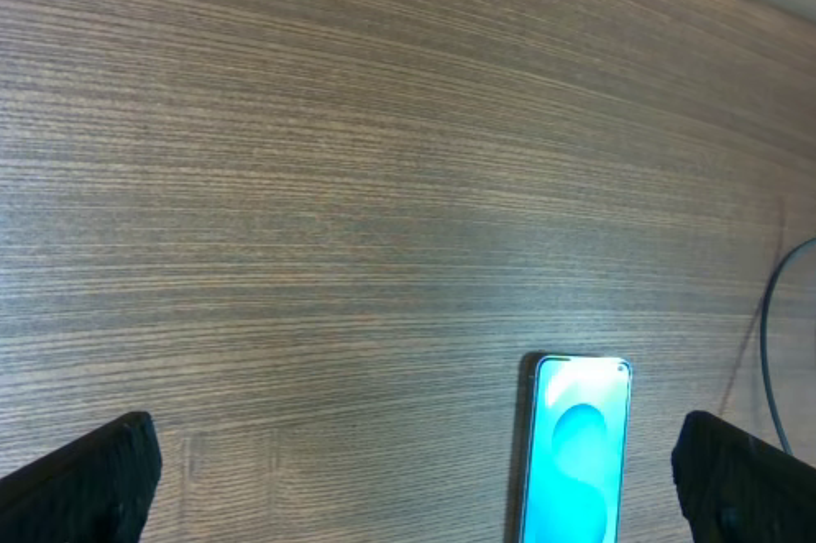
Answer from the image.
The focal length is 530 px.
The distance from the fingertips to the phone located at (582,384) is twenty-three centimetres.
